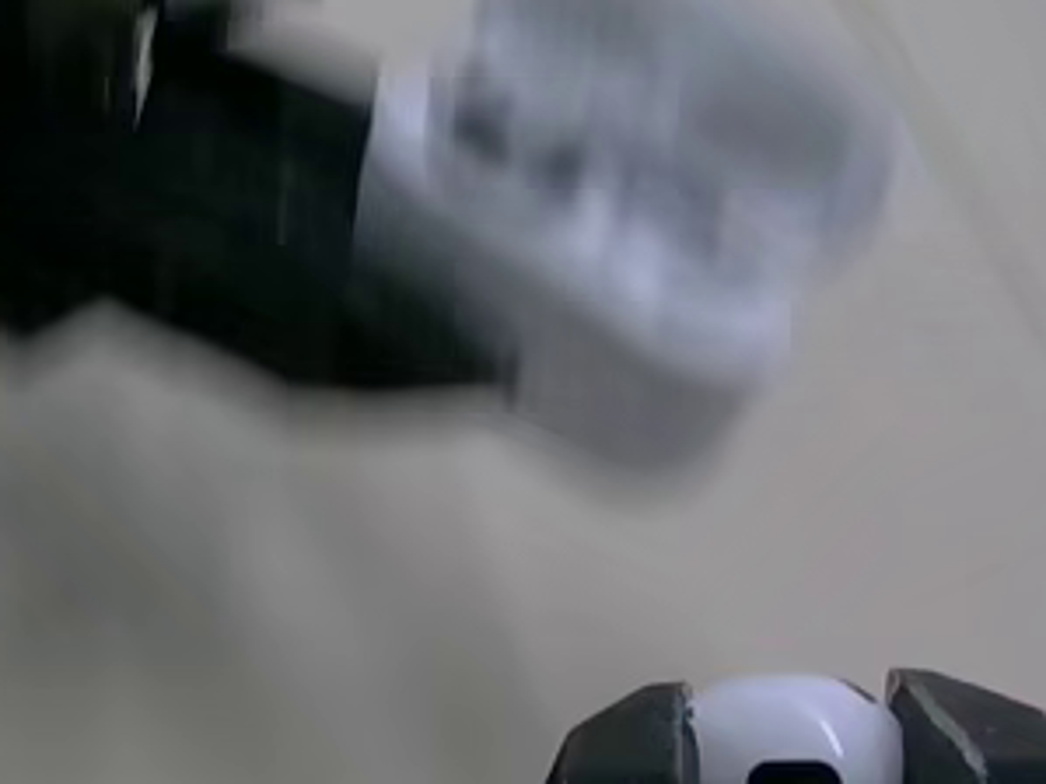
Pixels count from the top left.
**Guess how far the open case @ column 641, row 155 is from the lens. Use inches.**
5.8

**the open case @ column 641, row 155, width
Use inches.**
1.9

